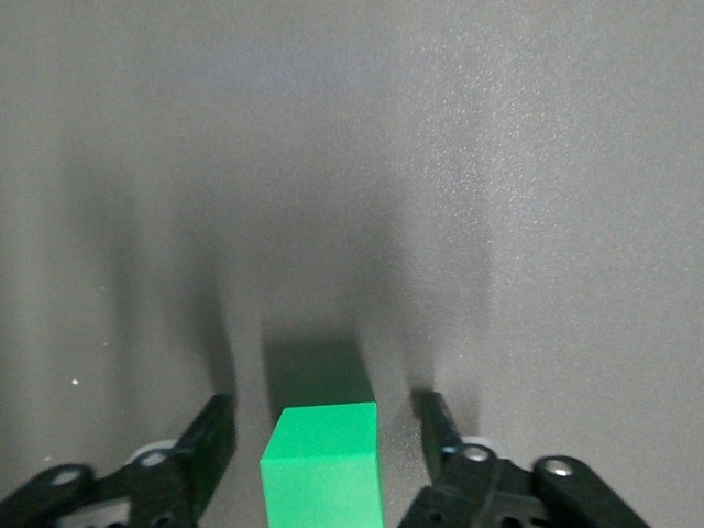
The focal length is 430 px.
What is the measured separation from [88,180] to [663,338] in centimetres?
21.3

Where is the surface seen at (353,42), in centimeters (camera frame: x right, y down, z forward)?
(-0.1, -7.6, 14.2)

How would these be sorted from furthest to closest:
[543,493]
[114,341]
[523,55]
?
[114,341], [523,55], [543,493]

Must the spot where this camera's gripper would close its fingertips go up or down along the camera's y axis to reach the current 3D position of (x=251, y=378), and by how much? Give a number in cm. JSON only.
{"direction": "up", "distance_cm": 2.1}

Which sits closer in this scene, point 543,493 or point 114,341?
point 543,493

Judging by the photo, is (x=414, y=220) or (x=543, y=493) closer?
(x=543, y=493)

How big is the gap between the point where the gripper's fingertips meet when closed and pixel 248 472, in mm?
36

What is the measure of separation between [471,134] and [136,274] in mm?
129

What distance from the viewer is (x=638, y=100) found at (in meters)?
0.140

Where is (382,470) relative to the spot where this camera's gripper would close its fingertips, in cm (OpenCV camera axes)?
(2.1, 1.4, -0.3)

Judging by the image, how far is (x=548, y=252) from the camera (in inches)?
5.82

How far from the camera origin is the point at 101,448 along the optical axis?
0.545 feet

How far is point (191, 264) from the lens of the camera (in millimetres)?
154

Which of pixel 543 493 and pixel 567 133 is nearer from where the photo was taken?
pixel 543 493

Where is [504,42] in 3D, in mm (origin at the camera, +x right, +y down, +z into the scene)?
(49, -75, 139)

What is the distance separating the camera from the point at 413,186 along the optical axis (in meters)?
0.147

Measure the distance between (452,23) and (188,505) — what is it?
0.155m

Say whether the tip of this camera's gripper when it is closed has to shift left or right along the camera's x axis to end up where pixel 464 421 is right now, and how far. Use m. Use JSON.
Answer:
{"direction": "right", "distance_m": 0.051}

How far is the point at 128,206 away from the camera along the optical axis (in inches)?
6.01

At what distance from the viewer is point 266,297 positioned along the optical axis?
0.155m

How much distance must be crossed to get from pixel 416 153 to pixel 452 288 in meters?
0.049

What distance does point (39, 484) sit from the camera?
10.1cm

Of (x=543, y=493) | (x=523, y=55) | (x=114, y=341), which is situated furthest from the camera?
(x=114, y=341)

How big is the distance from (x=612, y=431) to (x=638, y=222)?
0.077m

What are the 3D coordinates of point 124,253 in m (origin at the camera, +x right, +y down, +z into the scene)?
(-0.084, -0.006, 0.155)

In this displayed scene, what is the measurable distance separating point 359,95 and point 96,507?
13.9cm

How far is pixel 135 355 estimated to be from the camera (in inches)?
6.31
